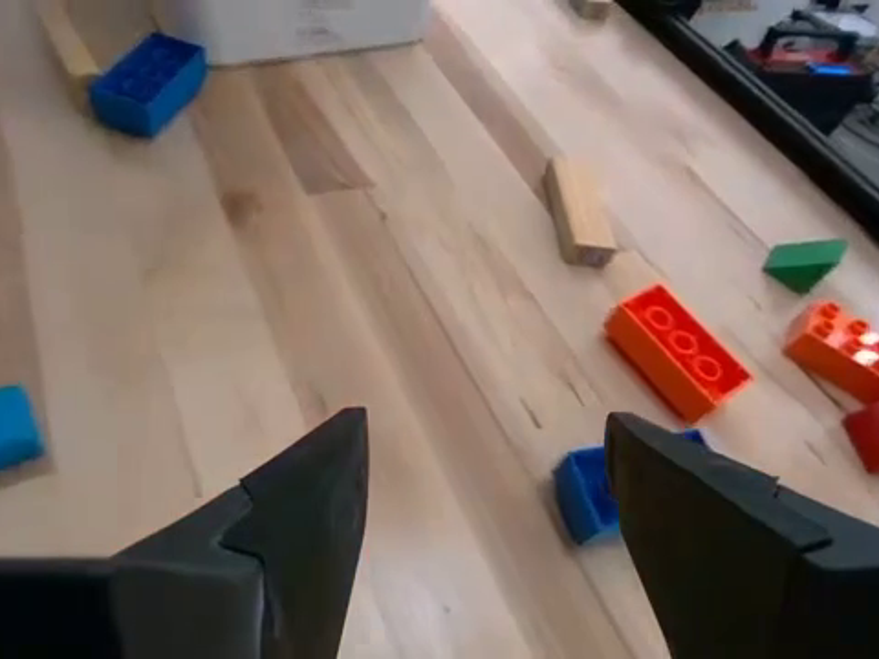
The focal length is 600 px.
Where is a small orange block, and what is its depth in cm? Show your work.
Location: (857, 357)
Opposite edges: (842, 387), (875, 332)
Apparent size = √((875 - 842)² + (387 - 332)²) = 64 px
Physical size ≈ 3.5 cm
Distance = focal length · physical size / apparent size = 600 · 3.5 / 64 = 32.8 cm
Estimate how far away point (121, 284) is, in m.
0.259
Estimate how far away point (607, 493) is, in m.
0.224
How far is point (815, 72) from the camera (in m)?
1.646
